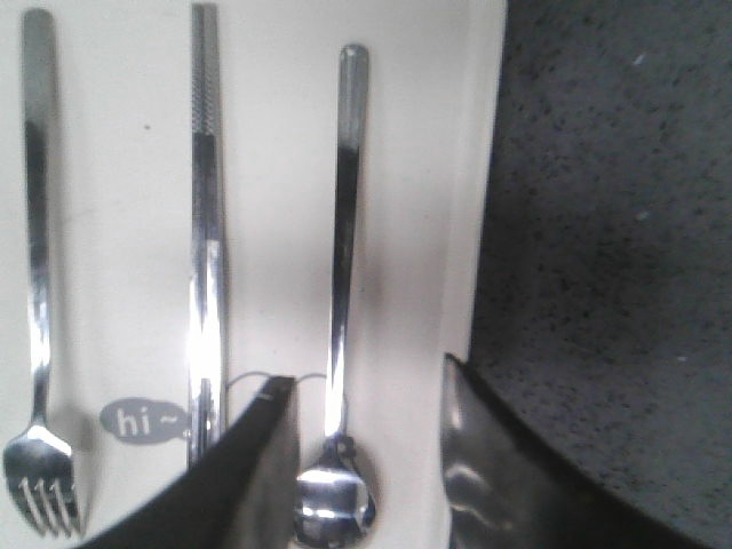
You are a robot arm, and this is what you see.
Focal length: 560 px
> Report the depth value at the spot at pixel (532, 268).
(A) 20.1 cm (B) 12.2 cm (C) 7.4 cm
(A) 20.1 cm
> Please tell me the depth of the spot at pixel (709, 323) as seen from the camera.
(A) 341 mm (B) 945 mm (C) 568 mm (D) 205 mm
(D) 205 mm
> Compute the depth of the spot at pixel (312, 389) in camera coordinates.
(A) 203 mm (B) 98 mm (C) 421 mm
(A) 203 mm
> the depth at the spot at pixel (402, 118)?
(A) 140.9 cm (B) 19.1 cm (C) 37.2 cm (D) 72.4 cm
(B) 19.1 cm
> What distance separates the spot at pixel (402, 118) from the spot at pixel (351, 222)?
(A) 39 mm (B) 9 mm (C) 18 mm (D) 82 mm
(A) 39 mm
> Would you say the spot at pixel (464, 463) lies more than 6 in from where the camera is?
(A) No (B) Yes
(A) No
